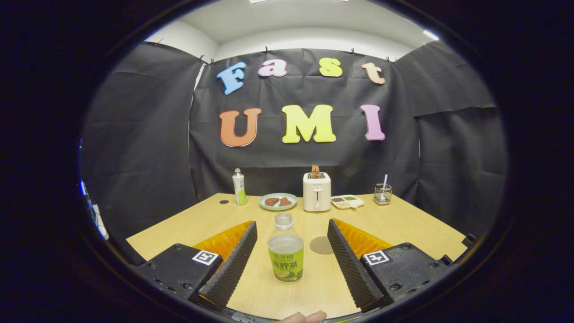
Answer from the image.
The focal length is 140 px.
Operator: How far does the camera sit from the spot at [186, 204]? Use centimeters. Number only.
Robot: 80.6
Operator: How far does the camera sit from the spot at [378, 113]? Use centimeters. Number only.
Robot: 84.9
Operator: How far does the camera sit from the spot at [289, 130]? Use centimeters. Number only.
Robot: 89.8
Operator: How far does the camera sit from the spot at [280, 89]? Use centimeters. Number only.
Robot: 90.1
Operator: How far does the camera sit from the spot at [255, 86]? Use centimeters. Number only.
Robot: 90.5
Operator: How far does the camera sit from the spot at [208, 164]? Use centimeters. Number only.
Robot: 89.8
